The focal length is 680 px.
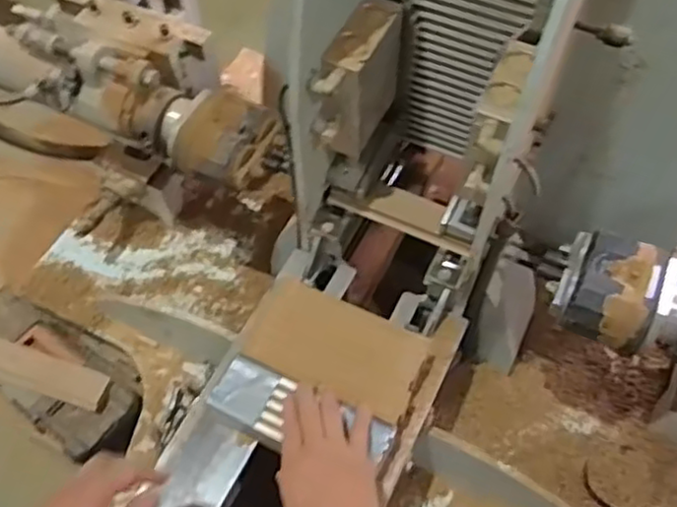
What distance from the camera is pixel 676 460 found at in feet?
2.684

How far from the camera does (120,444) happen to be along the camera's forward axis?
85.1 centimetres

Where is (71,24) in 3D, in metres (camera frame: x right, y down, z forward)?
(-0.345, -0.297, 0.872)

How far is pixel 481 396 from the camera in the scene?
88.0cm

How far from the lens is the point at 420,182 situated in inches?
40.59

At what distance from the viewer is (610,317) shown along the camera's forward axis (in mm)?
662

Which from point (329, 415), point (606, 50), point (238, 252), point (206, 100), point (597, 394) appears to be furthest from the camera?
point (238, 252)

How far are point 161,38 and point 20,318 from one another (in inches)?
16.47

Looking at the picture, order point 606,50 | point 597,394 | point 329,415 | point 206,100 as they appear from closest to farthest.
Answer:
1. point 329,415
2. point 606,50
3. point 206,100
4. point 597,394

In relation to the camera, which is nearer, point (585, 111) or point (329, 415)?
point (329, 415)

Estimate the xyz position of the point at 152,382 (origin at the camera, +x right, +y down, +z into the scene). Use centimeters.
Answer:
(-24.6, 17.1, 89.3)

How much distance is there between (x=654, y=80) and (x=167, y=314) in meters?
0.610

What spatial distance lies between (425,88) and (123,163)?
47.1 cm

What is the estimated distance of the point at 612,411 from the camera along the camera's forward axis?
0.878 meters

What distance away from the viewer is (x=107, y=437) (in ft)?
2.759

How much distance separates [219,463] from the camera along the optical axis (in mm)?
676

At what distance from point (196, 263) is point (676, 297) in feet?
2.074

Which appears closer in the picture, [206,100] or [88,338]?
[206,100]

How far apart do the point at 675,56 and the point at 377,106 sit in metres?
0.300

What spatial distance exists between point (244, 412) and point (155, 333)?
31.8cm

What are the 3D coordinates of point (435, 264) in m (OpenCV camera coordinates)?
(0.107, 0.012, 0.748)

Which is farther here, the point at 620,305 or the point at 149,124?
the point at 149,124

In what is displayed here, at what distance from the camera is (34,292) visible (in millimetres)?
973
